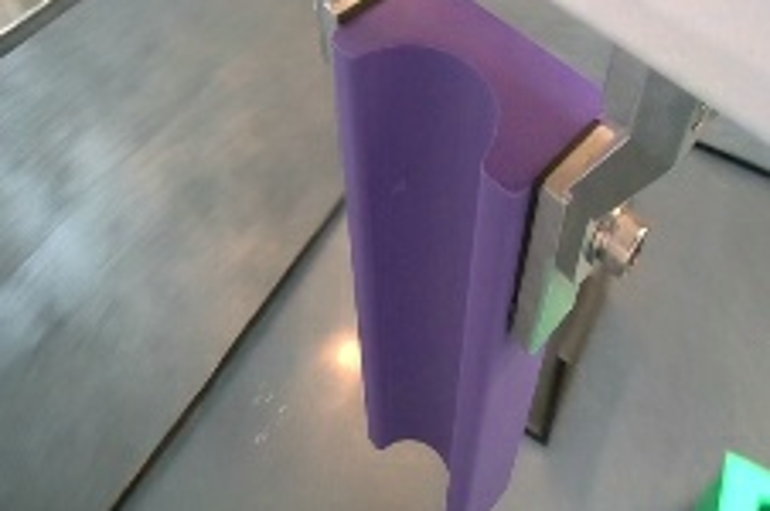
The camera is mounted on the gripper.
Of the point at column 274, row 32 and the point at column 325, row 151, the point at column 325, row 151 is lower.
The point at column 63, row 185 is 10.2 cm above the table.
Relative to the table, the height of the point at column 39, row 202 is 10.4 cm.
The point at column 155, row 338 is 3.8 cm above the table.
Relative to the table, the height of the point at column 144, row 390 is 2.8 cm.
